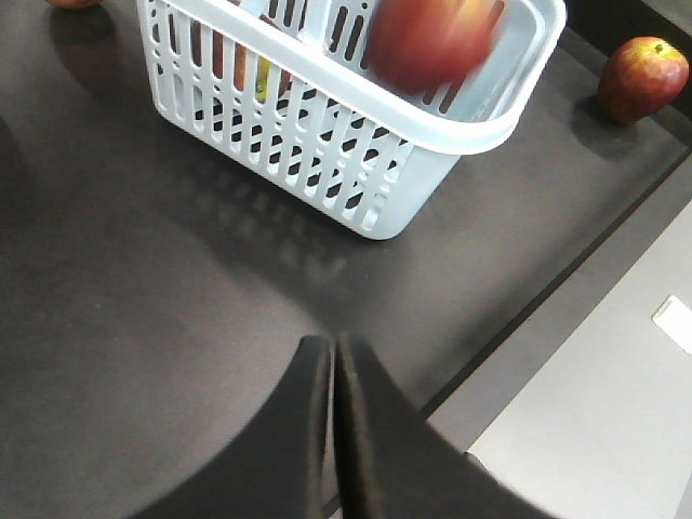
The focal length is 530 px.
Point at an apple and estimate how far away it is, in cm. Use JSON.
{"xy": [644, 75], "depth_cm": 50.8}
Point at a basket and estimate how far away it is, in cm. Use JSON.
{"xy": [363, 151], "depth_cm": 32.4}
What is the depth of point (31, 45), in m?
0.440
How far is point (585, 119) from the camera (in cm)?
55.3
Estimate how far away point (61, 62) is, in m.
0.437
